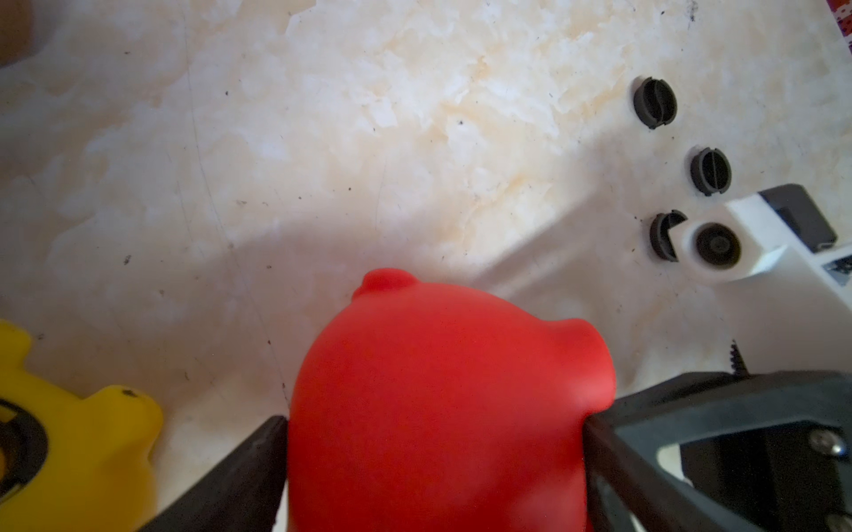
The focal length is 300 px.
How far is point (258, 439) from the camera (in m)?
0.082
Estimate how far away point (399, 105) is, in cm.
17.8
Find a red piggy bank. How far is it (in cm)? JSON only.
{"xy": [447, 392], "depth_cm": 7.5}
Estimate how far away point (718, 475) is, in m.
0.118
